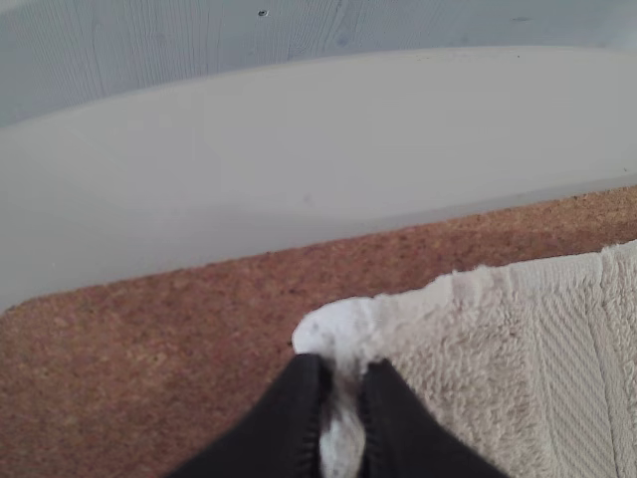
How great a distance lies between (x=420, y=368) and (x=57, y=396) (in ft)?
0.28

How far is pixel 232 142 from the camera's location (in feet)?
0.39

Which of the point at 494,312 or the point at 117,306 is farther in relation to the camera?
the point at 494,312

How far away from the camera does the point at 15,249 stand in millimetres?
103

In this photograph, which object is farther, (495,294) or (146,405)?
(495,294)

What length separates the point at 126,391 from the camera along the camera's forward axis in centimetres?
9.9

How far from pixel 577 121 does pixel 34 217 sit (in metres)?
0.14

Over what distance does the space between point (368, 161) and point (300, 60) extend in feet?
0.11

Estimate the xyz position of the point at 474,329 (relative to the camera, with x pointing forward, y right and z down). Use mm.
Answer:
(130, 32, 20)

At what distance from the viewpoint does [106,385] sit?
9.9 centimetres

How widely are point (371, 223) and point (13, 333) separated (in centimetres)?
8.5

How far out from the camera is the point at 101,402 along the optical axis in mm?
98

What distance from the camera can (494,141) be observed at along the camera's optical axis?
0.13m

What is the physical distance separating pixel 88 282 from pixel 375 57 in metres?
0.09

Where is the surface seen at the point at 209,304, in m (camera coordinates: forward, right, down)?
(0.108, -0.027, 0.011)

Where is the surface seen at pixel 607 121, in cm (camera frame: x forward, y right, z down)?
(14.3, 7.9, -3.8)

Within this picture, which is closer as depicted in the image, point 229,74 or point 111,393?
point 111,393

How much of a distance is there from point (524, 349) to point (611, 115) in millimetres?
77

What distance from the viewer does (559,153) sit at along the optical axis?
135mm

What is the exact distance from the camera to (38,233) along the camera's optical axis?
10.5 centimetres

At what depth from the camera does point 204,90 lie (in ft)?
0.40
